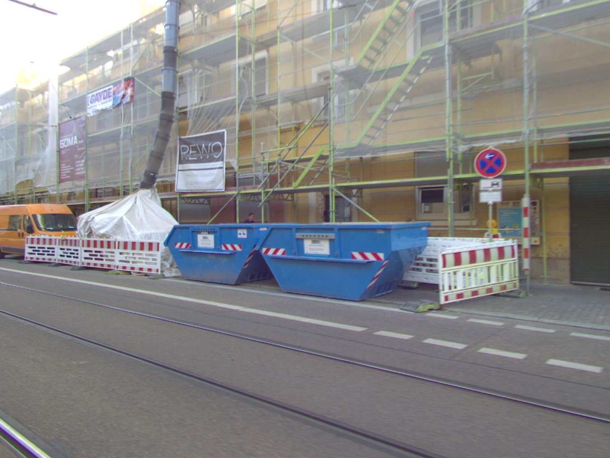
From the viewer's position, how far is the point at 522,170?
1108 cm

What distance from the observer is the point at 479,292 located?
8773 millimetres

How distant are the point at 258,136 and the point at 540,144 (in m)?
9.22

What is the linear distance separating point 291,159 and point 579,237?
7.88 m

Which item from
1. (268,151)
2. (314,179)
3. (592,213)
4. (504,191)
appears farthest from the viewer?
(314,179)

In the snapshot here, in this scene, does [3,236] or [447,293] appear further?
[3,236]

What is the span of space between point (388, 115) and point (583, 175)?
4.55 meters

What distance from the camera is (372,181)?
1356 cm

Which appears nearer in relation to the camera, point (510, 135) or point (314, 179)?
point (510, 135)

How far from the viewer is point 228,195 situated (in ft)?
51.4

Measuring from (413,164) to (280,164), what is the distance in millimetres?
4691

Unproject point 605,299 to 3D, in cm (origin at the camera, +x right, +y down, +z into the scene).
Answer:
(547, 125, 870)

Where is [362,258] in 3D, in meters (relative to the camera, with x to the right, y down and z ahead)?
(1.11, 0.55, 9.02)

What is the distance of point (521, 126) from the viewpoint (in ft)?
36.4

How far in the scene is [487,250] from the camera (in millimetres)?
8889

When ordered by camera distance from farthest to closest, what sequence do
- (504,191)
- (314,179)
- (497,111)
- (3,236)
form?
1. (3,236)
2. (314,179)
3. (497,111)
4. (504,191)

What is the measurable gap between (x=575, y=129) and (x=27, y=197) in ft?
100

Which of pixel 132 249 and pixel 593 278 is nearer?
pixel 593 278

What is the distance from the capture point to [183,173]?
15.9m

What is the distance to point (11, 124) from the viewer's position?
2599 cm

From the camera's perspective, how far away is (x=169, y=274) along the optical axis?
13208mm

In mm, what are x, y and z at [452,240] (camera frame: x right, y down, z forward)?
(3218, 234, 10172)

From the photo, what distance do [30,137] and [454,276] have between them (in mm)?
29140
